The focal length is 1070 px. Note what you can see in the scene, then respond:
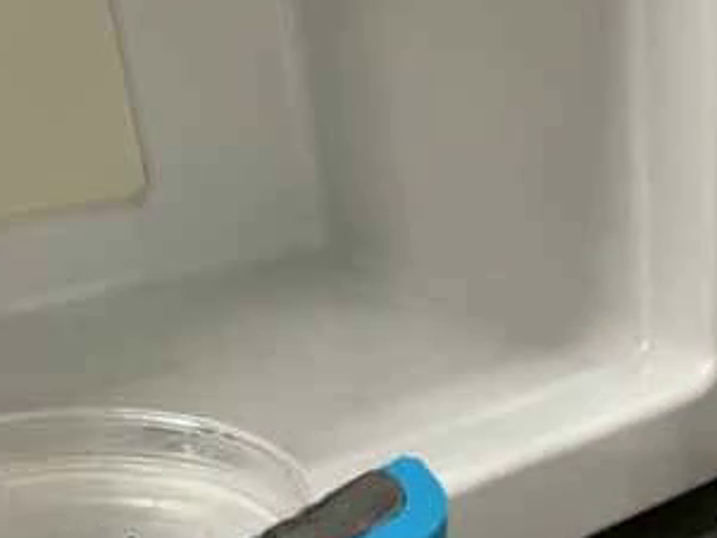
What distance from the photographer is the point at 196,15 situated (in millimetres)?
449

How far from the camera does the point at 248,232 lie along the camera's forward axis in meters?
0.481

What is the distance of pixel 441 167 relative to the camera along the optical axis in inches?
15.66

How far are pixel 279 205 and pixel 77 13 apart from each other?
0.355 feet

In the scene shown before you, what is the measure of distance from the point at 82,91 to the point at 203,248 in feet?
0.260

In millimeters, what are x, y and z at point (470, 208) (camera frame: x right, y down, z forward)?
(40, -22, 387)

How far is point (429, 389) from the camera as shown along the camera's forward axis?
339mm

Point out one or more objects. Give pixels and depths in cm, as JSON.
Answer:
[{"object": "open incubator", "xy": [479, 15], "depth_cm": 36.4}]

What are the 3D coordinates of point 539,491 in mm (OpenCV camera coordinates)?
(48, 60, 283)

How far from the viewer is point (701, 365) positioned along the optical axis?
30.2 cm

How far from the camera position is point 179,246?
475 millimetres

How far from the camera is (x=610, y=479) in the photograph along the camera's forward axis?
293 millimetres

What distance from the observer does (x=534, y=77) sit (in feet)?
1.142

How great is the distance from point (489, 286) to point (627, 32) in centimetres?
10.9

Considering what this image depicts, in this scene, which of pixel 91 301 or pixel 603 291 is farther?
pixel 91 301

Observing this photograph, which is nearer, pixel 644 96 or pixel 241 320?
pixel 644 96

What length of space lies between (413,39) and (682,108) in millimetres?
127
